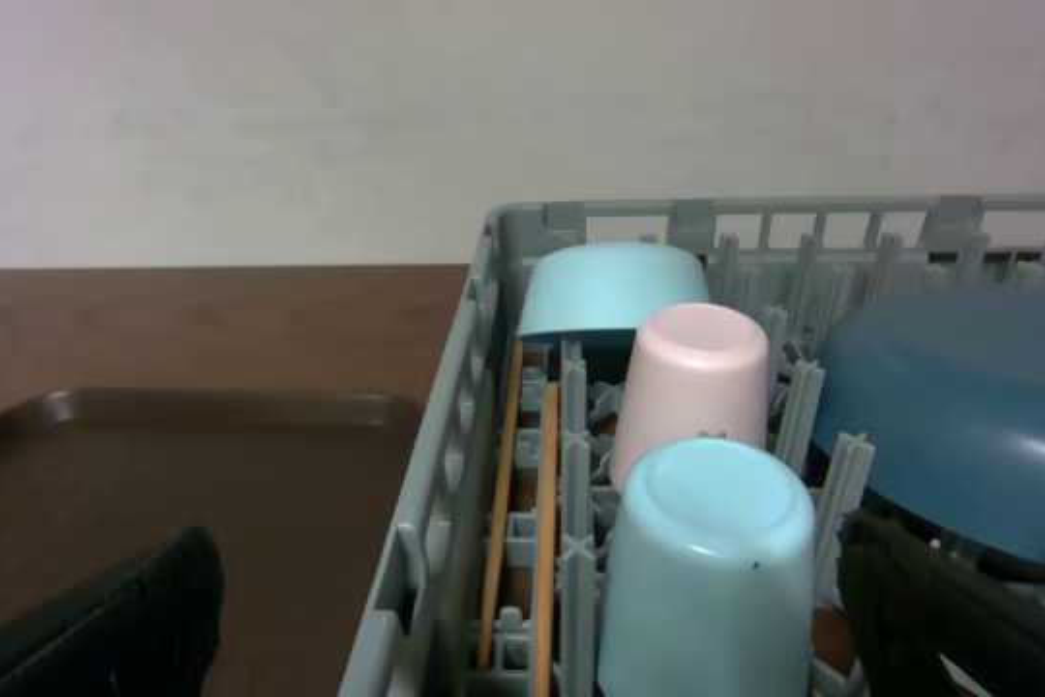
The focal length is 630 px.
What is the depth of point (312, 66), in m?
0.551
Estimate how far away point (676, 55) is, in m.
0.521
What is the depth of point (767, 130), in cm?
54.2
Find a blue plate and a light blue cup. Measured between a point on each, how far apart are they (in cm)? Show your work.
Blue plate: at (984, 378), depth ≈ 25.1 cm
Light blue cup: at (709, 583), depth ≈ 17.5 cm
Gap in the image plane ≈ 14.5 cm
Depth gap = 25.1 − 17.5 = 7.6 cm
Total distance = √(gap in the image plane² + depth gap²) = √(14.5² + 7.6²) = 16.4 cm
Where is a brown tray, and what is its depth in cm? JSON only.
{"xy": [103, 467], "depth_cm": 37.9}
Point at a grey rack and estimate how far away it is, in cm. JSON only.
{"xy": [800, 287], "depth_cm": 44.1}
